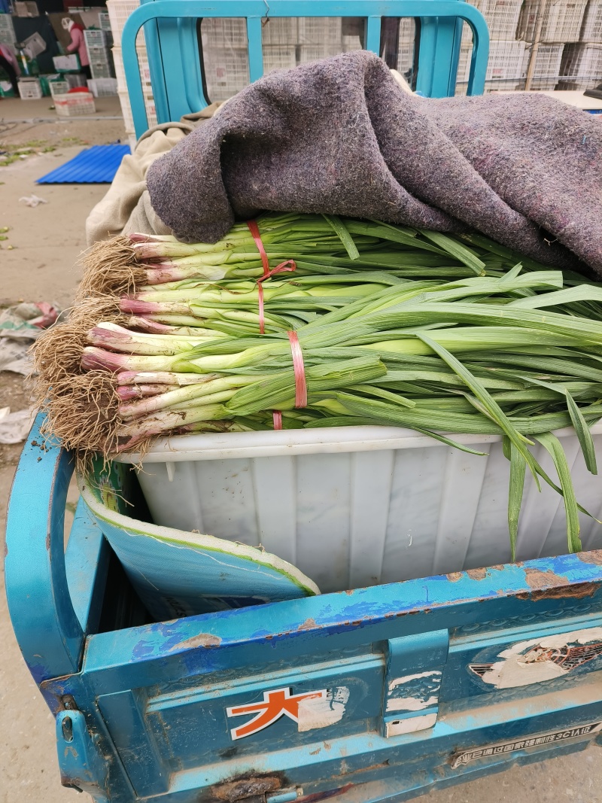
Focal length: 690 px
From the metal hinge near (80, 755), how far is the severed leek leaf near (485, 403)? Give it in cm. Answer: 73.3 cm.
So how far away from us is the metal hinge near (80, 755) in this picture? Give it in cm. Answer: 92.4 cm.
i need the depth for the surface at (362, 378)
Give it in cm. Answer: 99.8 cm.
